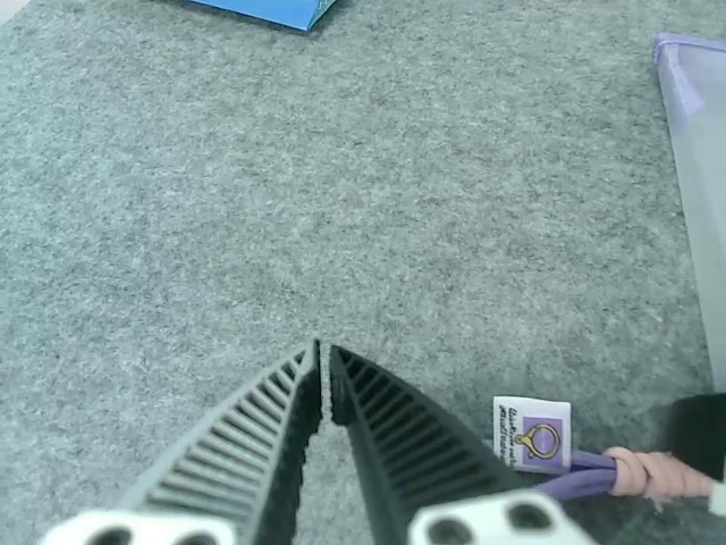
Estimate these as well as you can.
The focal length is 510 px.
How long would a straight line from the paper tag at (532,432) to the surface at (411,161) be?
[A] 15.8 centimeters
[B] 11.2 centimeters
A

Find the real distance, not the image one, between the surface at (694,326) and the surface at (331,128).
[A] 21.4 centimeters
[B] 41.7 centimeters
A

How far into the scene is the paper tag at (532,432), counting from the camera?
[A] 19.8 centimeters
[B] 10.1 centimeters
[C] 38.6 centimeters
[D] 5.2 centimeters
A

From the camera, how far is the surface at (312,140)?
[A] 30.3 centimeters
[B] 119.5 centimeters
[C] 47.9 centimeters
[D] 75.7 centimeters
A

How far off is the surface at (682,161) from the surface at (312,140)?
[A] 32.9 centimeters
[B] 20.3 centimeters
B

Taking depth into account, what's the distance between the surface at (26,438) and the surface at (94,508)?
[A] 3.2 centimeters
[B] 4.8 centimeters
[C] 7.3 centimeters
B

